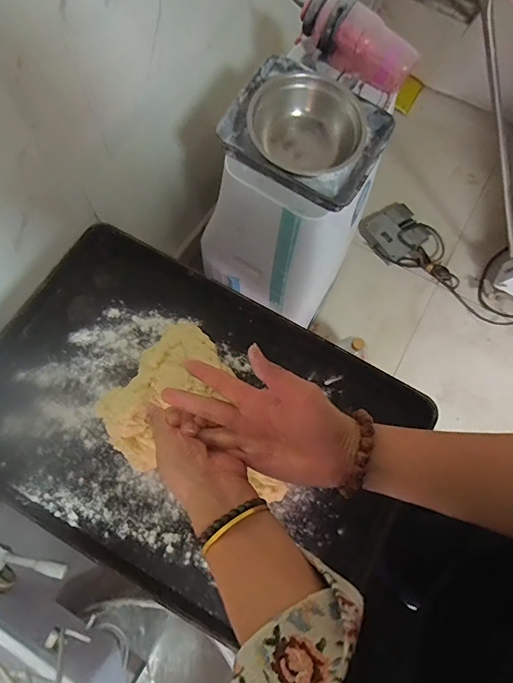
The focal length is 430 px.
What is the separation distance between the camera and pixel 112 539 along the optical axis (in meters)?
0.571

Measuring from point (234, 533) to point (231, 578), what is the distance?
0.107 ft

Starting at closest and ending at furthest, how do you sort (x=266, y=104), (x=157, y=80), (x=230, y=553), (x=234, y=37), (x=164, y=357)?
(x=230, y=553)
(x=164, y=357)
(x=266, y=104)
(x=157, y=80)
(x=234, y=37)

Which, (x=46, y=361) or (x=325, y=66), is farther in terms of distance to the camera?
(x=325, y=66)

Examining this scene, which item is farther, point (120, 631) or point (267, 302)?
point (267, 302)

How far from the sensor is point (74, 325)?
663mm

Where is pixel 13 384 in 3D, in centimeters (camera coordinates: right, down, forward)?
(-34.7, 6.1, 61.9)

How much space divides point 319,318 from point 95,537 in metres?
1.134

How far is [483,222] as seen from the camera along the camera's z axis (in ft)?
5.531

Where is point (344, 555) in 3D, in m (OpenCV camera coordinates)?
(0.112, 0.274, 0.558)

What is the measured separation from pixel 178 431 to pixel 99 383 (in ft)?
0.858

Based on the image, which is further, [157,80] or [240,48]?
[240,48]

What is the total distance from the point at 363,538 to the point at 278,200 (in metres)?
0.586

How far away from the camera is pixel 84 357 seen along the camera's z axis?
64.5cm

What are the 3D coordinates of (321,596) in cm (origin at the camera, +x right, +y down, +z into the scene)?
(4.8, 18.6, 31.7)

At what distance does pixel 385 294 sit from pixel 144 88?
109.4 centimetres

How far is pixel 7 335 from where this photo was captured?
63.7cm

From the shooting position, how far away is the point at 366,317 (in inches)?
62.96

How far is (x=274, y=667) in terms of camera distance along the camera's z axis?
28.7cm

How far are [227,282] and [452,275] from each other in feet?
3.021

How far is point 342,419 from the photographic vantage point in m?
0.382

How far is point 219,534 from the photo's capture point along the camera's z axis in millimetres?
356

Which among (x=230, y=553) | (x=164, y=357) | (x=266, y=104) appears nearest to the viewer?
(x=230, y=553)
